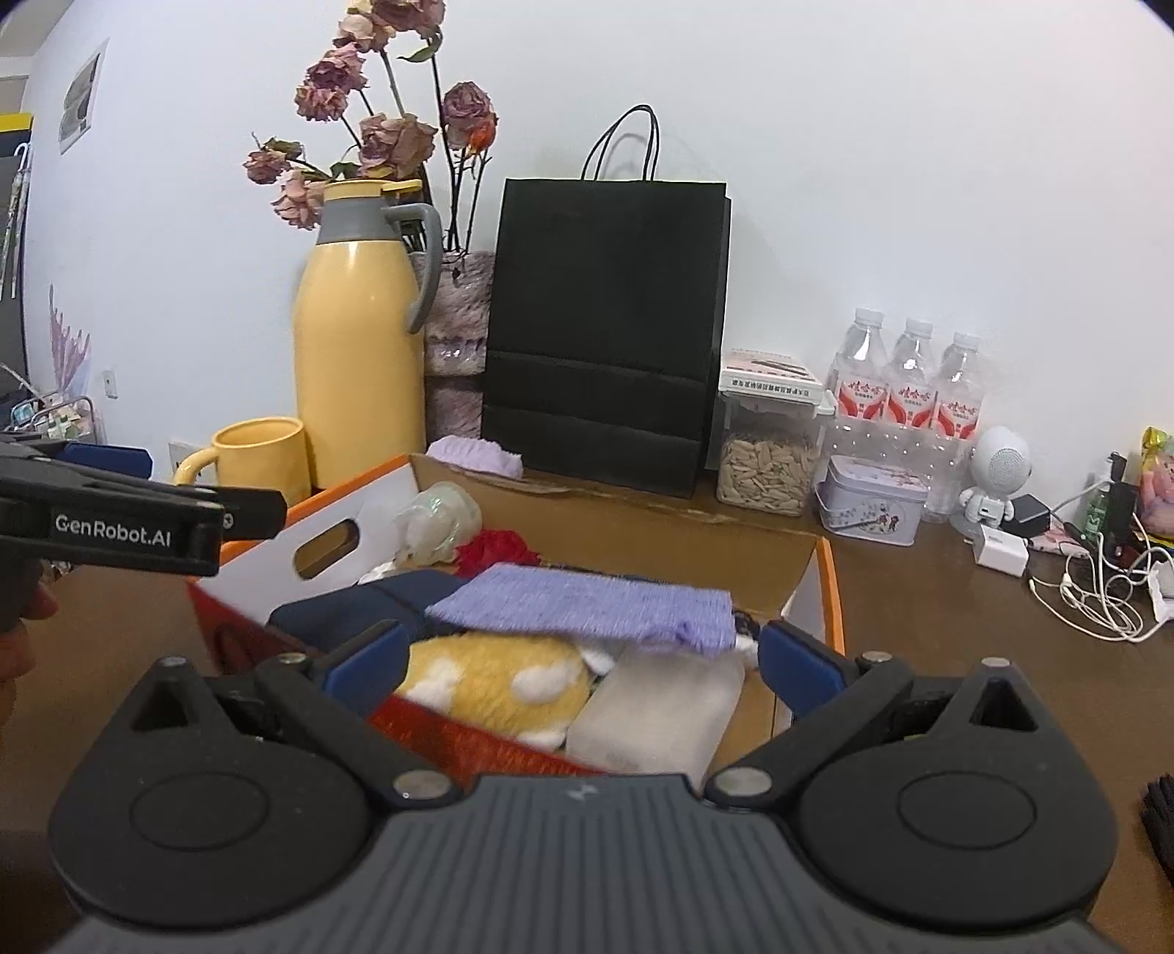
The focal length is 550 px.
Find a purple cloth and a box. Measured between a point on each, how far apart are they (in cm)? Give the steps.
Purple cloth: pixel (588, 606), depth ≈ 25.8 cm
Box: pixel (826, 580), depth ≈ 29.3 cm
Difference across the image ≈ 13.8 cm
Depth difference = 29.3 - 25.8 = 3.5 cm
Straight-line distance = √(difference across the image² + depth difference²) = √(13.8² + 3.5²) = 14.2 cm
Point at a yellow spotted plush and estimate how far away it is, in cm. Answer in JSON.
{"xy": [500, 683], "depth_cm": 22.9}
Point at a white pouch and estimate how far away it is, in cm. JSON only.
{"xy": [661, 716], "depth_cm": 23.1}
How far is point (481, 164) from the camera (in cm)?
60.1
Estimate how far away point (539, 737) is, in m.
0.222
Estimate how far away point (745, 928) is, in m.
0.034
